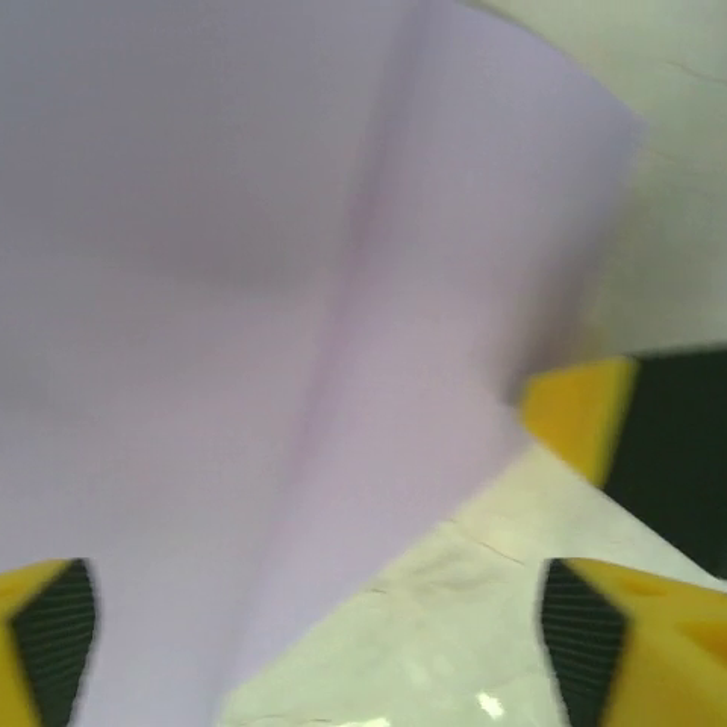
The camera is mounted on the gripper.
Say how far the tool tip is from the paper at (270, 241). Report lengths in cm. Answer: 8.5 cm
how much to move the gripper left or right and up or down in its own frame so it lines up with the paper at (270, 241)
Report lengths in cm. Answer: 1.1 cm left / 3.6 cm up
